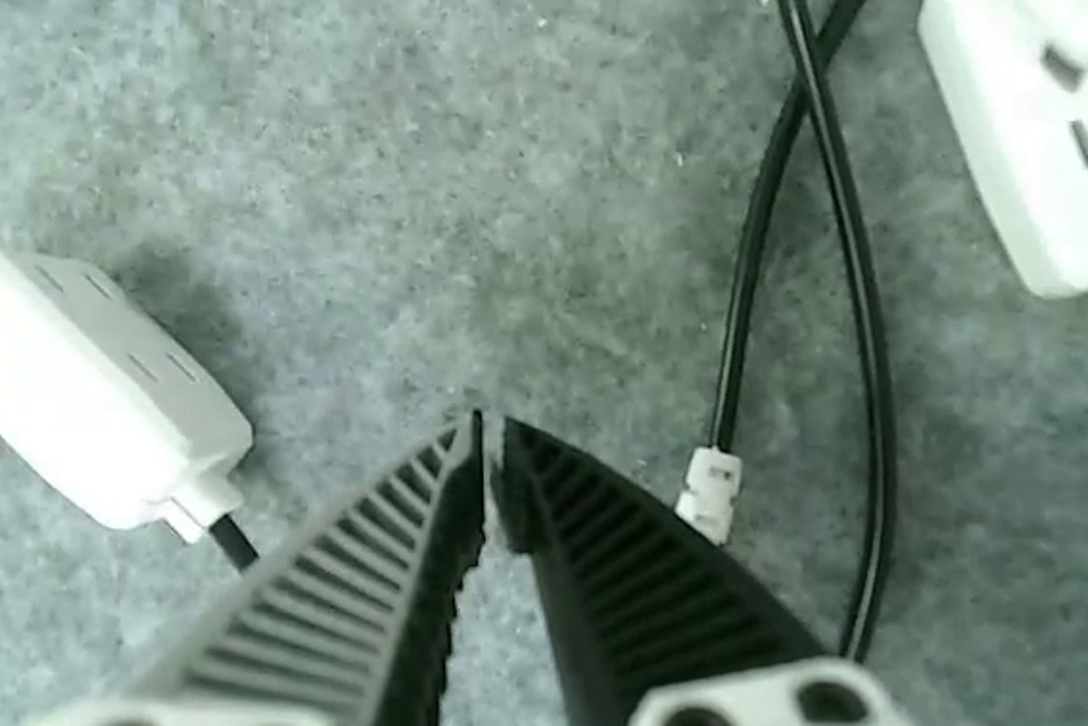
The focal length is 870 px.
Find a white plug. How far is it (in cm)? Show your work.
Location: (98, 400)
Edges: (27, 461), (158, 326)
Apparent span = √((158 − 27)² + (461 − 326)²) = 188 px
Physical span ≈ 3.1 cm
Distance from the camera = focal length × physical span / apparent span = 870 × 3.1 / 188 = 14.3 cm
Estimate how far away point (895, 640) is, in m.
0.137
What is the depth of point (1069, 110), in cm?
11.4
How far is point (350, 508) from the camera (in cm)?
10.0
